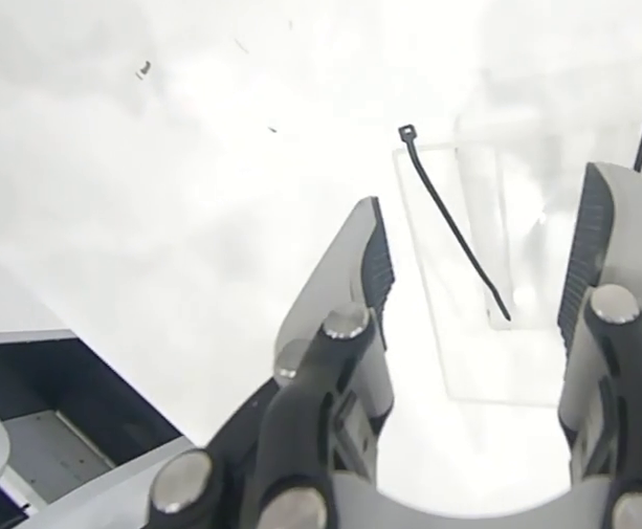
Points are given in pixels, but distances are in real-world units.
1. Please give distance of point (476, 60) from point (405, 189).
61 mm
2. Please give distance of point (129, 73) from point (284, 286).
129 mm
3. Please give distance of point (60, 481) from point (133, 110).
572 mm
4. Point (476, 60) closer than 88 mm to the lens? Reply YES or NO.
NO
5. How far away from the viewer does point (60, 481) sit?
707 mm
